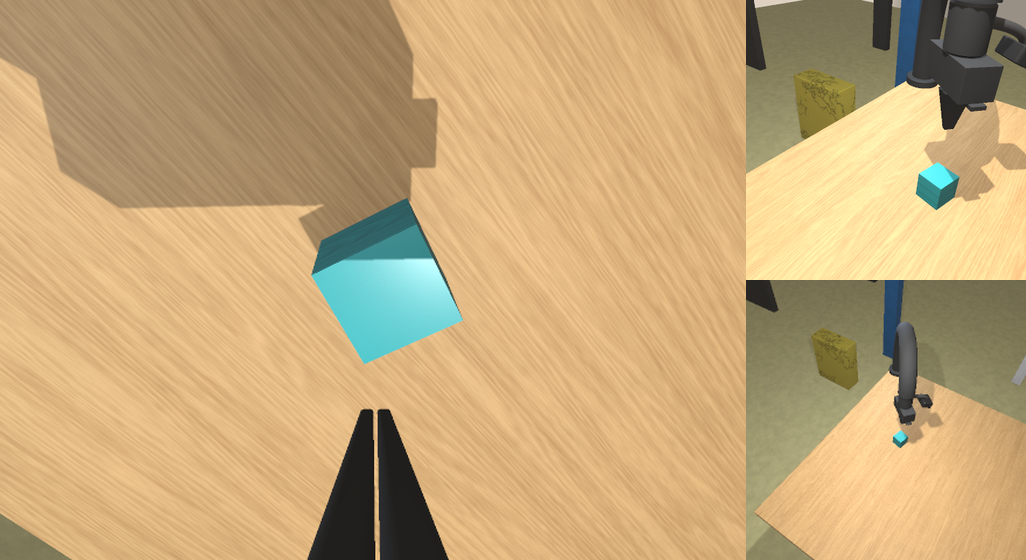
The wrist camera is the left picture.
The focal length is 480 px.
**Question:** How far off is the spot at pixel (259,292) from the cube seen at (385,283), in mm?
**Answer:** In the real scene, the cube seen at (385,283) and the spot at pixel (259,292) are separated by 79 mm, point to point.

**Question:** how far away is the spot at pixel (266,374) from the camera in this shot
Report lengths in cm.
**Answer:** The spot at pixel (266,374) has a depth from the camera of 25.5 cm.

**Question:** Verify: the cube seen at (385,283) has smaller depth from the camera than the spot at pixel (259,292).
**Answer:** yes

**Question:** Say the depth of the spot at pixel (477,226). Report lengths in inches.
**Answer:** From the viewpoint of this photo, the spot at pixel (477,226) is 8.9 in away.

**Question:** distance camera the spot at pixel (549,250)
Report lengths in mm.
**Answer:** From the lens, the spot at pixel (549,250) is about 230 mm away.

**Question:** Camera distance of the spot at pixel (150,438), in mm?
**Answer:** The spot at pixel (150,438) has a depth from the camera of 270 mm.

